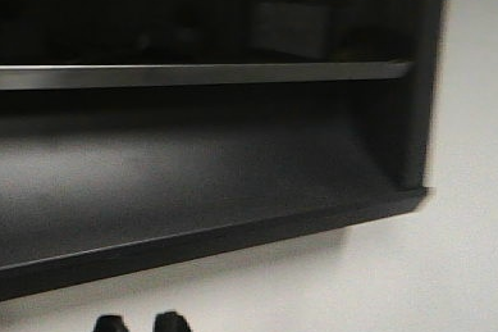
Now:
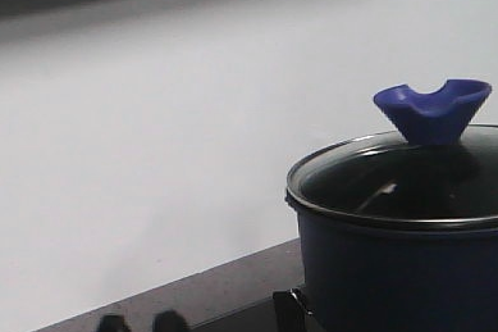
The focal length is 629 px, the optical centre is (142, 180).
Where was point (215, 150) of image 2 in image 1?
out of view
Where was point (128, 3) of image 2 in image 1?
[91, 290]
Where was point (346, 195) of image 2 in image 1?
out of view
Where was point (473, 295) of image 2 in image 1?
out of view
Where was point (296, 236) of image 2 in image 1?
out of view
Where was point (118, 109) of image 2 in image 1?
out of view
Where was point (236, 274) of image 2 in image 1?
out of view
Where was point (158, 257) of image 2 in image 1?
out of view
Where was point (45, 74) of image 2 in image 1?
out of view
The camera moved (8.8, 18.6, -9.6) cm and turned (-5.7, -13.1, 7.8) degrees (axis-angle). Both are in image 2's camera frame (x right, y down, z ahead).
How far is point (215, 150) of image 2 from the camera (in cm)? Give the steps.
In image 1: out of view, so can't triangulate
Depth by eye ≈ 61.6 cm
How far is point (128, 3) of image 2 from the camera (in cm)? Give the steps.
In image 1: (91, 290)
Lens distortion: small
Corrected for the turn = (91, 290) rotated by (5.7, 13.1, -7.8) degrees = (246, 223)
Shift in y = 223 - 3 = 220 px
Pixels from centre = 223 - 180 = 43 px
Depth = (focal length * move down - pixels from centre * move ahead) / shift = (629 * 18.6 - 43 * (-9.6)) / 220 = (11699.4 - (-412.8)) / 220 = 12112.2 / 220 = 55.1 cm
